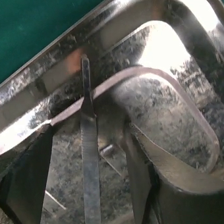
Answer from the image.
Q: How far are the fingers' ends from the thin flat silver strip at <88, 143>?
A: 1.2 cm.
